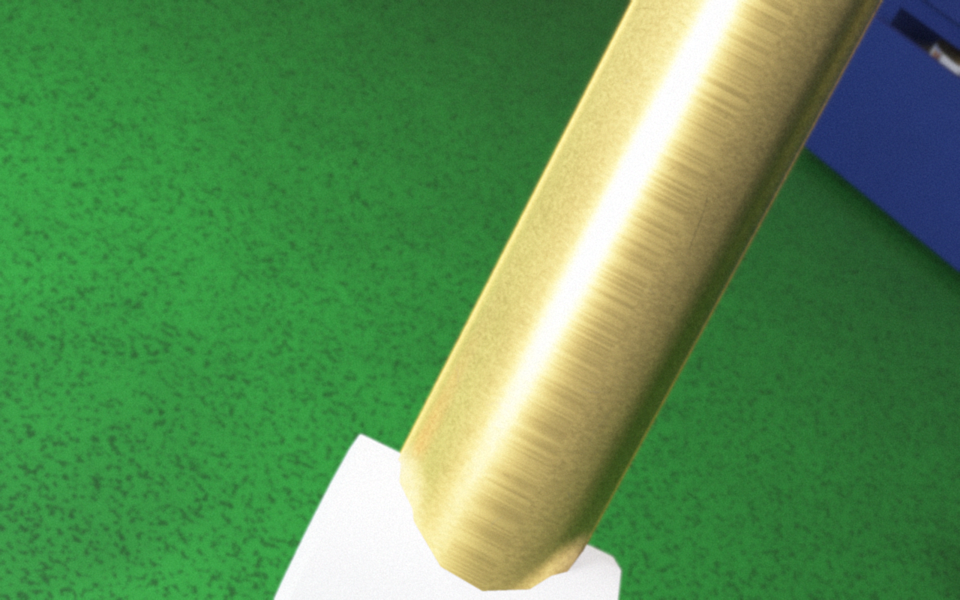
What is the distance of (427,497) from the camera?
0.343 metres

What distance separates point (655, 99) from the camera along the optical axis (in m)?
0.324

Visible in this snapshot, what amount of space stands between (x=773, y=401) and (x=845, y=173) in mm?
387

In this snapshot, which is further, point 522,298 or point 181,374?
point 181,374

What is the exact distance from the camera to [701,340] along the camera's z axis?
100.5cm

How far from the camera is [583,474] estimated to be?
33.9 cm

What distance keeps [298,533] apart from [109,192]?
0.242 metres

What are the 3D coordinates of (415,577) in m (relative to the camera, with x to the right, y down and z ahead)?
(-0.013, 0.057, 0.338)

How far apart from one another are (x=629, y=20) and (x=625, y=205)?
3.9 cm

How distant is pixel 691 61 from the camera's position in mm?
321

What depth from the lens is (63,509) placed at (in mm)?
636

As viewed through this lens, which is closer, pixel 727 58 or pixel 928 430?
pixel 727 58

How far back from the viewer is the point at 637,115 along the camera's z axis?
32.6 centimetres

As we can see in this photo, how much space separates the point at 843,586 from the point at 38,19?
0.550 m

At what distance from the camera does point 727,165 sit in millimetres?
325

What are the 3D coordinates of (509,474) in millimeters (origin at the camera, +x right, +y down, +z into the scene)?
(6, 35, 337)

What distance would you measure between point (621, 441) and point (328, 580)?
0.217 ft

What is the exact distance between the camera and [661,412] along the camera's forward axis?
909 mm

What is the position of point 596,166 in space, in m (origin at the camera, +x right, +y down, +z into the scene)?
(0.023, -0.026, 0.329)

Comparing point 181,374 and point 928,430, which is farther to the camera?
point 928,430

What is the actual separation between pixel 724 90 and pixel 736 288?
78.0 cm

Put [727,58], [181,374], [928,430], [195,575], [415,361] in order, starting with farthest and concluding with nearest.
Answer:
[928,430] > [415,361] > [181,374] > [195,575] > [727,58]

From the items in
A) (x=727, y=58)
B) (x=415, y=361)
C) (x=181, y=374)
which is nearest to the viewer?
(x=727, y=58)
